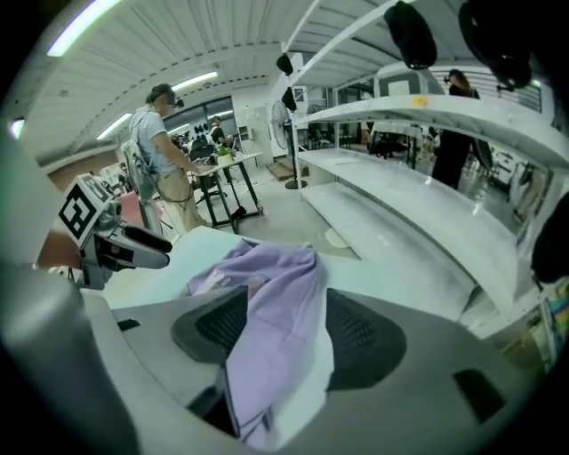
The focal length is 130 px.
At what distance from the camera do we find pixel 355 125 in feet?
13.94

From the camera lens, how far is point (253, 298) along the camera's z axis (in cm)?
20.7

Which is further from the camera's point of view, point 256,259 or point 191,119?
point 191,119

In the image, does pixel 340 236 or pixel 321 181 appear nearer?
pixel 340 236

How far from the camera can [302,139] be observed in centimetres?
411.1

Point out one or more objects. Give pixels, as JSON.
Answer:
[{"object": "person", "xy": [164, 150]}]

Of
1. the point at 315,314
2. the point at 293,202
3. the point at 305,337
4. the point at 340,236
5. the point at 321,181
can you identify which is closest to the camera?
the point at 305,337

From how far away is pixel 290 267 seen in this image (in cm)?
25.0

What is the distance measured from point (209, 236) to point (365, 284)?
0.42m

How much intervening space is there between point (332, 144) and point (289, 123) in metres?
3.46

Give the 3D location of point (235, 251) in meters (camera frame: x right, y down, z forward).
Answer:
(-0.117, 0.062, 0.297)

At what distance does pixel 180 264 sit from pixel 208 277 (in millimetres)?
131

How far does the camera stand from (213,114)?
3210mm

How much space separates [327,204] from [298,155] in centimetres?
68.6

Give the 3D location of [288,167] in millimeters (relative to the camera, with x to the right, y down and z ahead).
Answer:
(67, -1328, 2998)

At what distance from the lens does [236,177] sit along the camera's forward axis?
340.5cm

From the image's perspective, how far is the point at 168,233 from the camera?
1.66m

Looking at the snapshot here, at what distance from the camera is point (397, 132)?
1.21 m
